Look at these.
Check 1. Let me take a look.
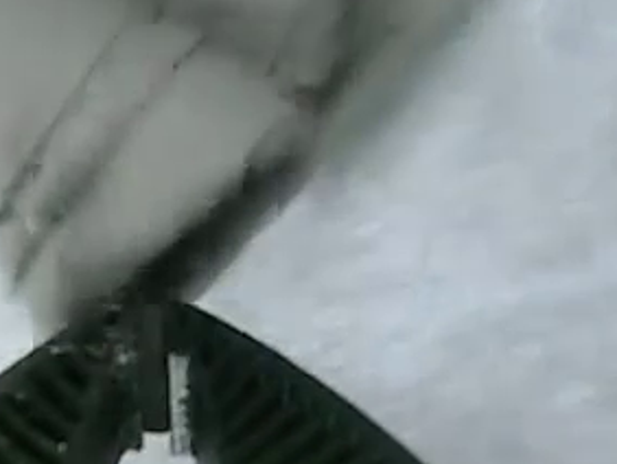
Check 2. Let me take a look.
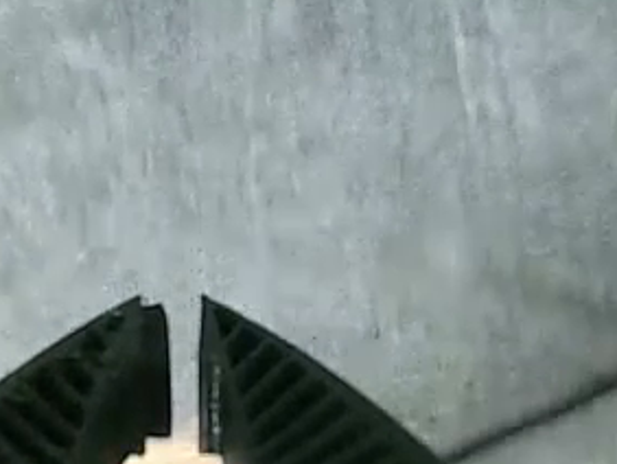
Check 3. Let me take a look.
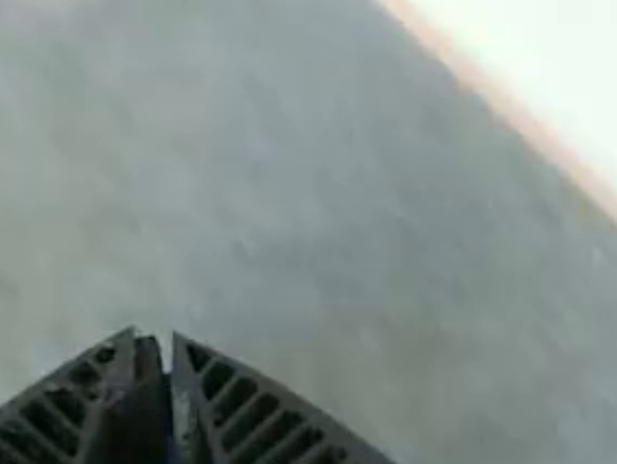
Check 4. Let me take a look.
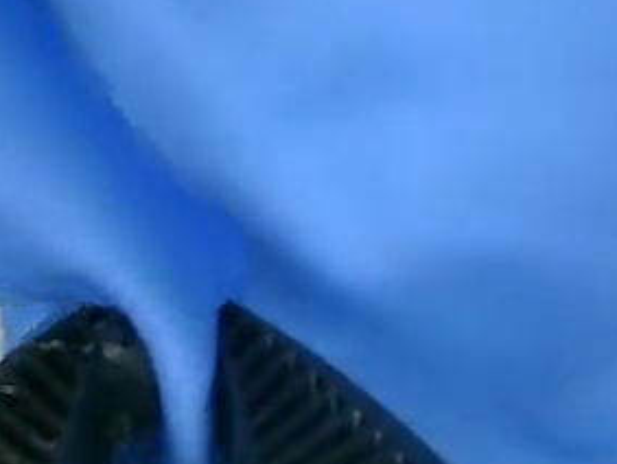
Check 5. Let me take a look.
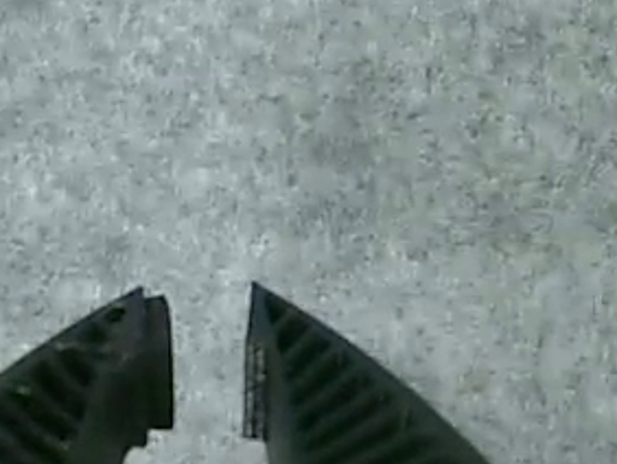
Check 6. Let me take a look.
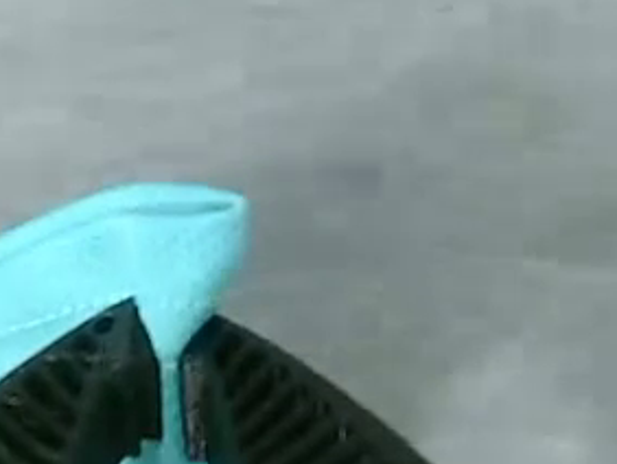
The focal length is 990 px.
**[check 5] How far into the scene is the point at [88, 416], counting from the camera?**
Approx. 4 in

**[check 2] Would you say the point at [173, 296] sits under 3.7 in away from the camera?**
No

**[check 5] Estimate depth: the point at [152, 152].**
Approx. 7 in

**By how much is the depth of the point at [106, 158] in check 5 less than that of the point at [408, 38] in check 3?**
11 in

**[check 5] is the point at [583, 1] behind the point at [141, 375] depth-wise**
Yes

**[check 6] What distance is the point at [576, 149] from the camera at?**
Approx. 8 in

